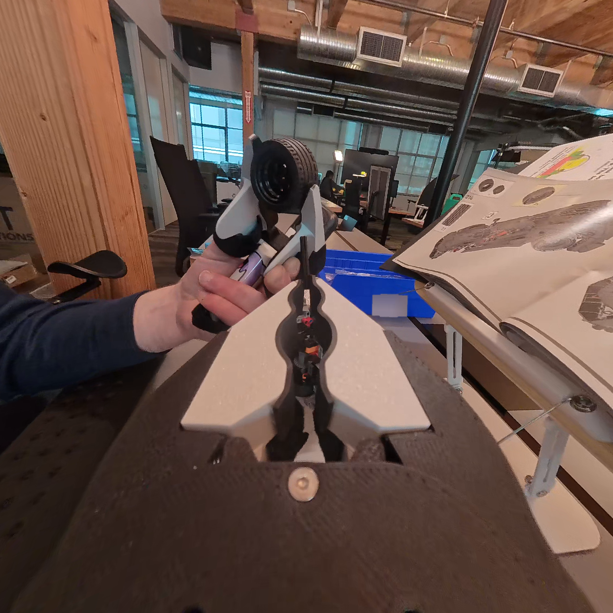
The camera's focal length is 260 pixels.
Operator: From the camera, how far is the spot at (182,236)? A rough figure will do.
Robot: 130 centimeters from the camera.
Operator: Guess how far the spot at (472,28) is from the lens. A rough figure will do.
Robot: 419 centimeters from the camera.
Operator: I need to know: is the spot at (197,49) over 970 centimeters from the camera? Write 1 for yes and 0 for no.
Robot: 0
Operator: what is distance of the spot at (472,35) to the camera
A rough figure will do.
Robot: Somewhere near 423 centimeters.
